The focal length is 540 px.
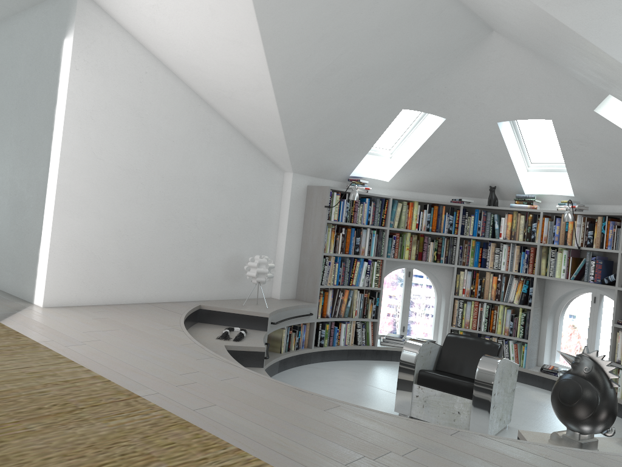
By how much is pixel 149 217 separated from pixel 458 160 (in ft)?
12.1

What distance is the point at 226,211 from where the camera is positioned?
5.70 meters

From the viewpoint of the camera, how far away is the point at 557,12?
2.90 m

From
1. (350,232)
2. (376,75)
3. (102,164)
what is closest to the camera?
(102,164)

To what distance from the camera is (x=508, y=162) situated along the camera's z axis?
20.8ft

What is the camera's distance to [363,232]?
6.65m

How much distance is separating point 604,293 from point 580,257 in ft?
1.53

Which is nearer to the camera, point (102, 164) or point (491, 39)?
point (102, 164)

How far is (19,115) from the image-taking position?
4.97 meters

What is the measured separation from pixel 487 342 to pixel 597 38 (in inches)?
113

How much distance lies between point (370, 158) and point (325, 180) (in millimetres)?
659

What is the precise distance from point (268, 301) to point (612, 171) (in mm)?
3893

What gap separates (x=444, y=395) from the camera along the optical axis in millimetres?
4472

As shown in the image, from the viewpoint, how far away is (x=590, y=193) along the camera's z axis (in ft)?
20.1

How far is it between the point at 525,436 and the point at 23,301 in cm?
394

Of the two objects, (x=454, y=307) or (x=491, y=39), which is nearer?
(x=491, y=39)

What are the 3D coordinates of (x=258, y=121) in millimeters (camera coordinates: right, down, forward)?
(-525, -958, 5378)

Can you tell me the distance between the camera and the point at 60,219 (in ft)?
14.4

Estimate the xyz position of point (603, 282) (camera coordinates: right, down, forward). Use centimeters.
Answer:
(313, 70, 576)

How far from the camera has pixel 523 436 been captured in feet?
9.97

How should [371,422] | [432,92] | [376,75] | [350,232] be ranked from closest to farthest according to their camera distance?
1. [371,422]
2. [376,75]
3. [432,92]
4. [350,232]

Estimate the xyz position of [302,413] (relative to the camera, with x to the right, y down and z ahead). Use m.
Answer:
(-0.04, 0.92, 2.53)

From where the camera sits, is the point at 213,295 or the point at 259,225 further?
the point at 259,225
